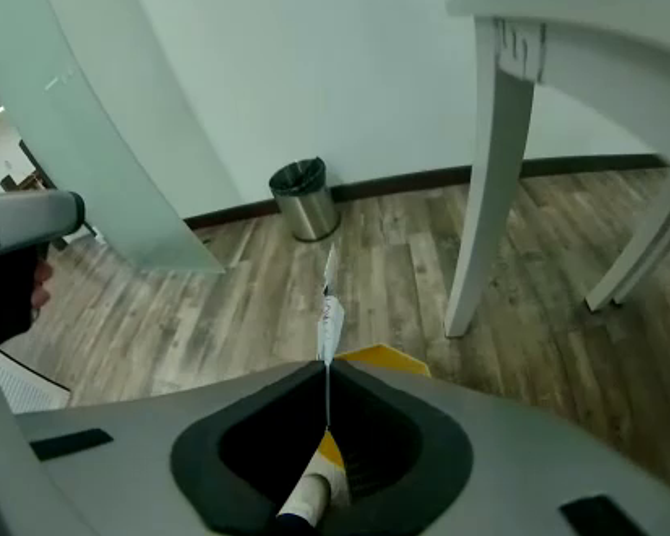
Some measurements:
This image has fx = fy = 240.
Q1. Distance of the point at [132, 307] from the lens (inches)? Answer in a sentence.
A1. Looking through the camera, the point at [132, 307] is about 44.8 inches away.

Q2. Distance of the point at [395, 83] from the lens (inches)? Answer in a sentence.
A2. Looking through the camera, the point at [395, 83] is about 30.2 inches away.

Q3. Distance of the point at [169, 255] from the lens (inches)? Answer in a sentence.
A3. Looking through the camera, the point at [169, 255] is about 44.5 inches away.

